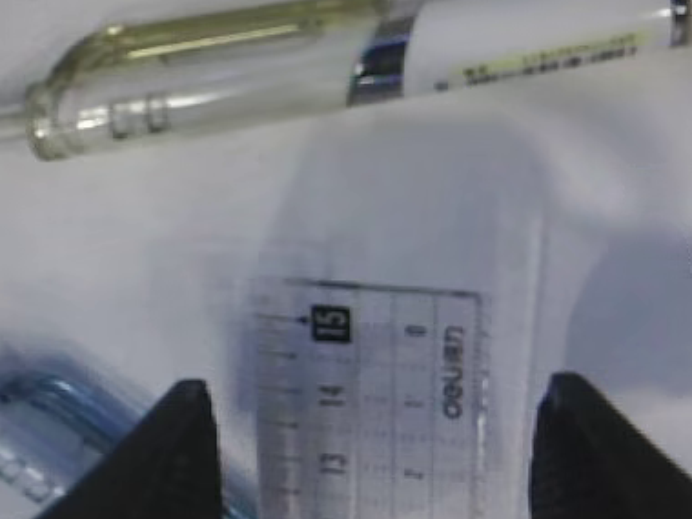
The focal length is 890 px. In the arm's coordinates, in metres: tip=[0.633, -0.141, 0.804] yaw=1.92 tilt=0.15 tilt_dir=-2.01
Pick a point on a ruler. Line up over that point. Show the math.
Ruler: pixel (385, 487)
Spot straight below the gripper: (368, 401)
Error right in the image ≈ 0.003 m
Error up in the image ≈ -0.010 m
Image right, in the arm's axes = (cos(yaw), sin(yaw)) = (cos(1.92), sin(1.92)) = (-0.342, 0.940)
Image up, in the arm's axes = (-sin(yaw), cos(yaw)) = (-0.940, -0.342)
Move = error right × image right + error up × image up = 0.003 × (-0.342, 0.940) + (-0.010) × (-0.940, -0.342) = (0.008, 0.006) m
Goal = tip + move = (0.633, -0.141) + (0.008, 0.006) = (0.641, -0.135) m
Distance to move = √(0.008² + 0.006²) = 0.010 m
Lined up before the move (within 0.02 m)? 0.010 < 0.02, so yes
